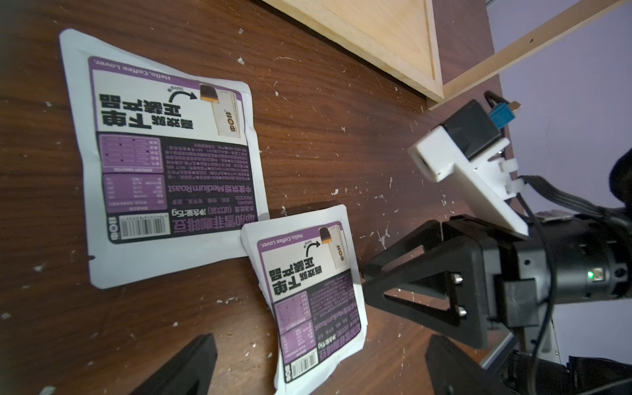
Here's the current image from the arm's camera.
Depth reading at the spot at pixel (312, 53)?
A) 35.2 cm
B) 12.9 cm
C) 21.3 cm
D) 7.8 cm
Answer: C
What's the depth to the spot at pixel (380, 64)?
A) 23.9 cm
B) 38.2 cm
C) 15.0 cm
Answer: A
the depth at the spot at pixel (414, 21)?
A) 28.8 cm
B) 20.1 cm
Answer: A
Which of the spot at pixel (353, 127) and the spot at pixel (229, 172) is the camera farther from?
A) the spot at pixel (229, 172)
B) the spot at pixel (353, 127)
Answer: B
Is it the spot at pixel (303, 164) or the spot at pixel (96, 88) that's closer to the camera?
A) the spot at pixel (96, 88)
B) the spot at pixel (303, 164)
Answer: A
